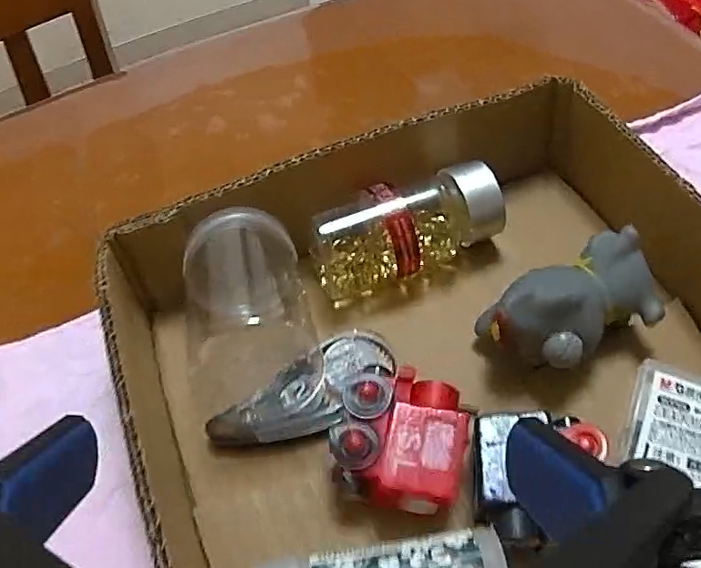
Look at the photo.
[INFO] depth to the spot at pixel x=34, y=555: 7.0 centimetres.
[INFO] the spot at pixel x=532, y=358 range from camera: 27.2 centimetres.
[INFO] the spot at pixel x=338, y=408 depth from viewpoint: 28.0 centimetres.
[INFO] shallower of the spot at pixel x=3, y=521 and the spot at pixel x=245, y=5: The spot at pixel x=3, y=521.
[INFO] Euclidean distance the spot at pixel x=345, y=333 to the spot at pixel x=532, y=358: 8.6 centimetres.
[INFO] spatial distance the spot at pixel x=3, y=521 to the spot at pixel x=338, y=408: 20.8 centimetres.
